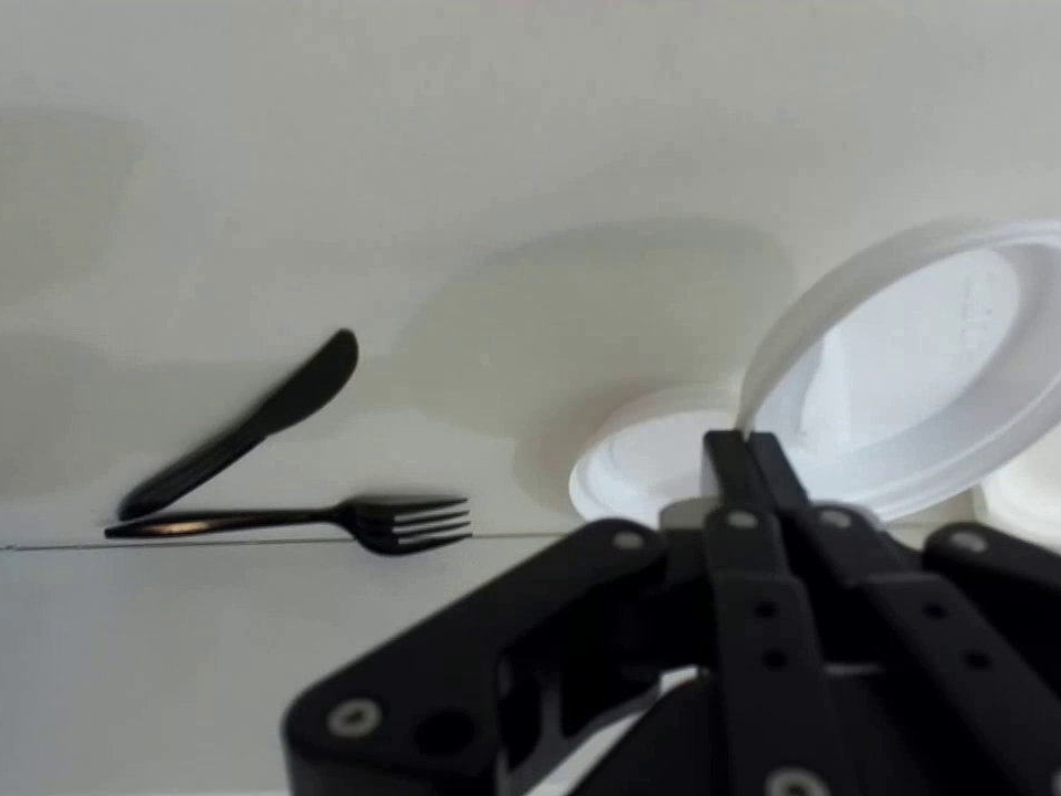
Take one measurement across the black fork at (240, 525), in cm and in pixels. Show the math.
Physical span ≈ 14.6 cm
Endpoints: (116, 525), (468, 525)
Span in pixels = 468 − 116 = 352 px
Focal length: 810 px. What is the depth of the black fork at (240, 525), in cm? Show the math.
Distance = focal length × physical span ÷ span in pixels = 810 × 14.6 ÷ 352 = 33.6 cm
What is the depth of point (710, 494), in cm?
15.0
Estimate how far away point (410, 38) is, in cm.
17.5
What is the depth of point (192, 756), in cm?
31.1
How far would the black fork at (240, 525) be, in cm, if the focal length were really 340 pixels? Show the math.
Distance = focal length × physical span ÷ span in pixels = 340 × 14.6 ÷ 352 = 14.1 cm
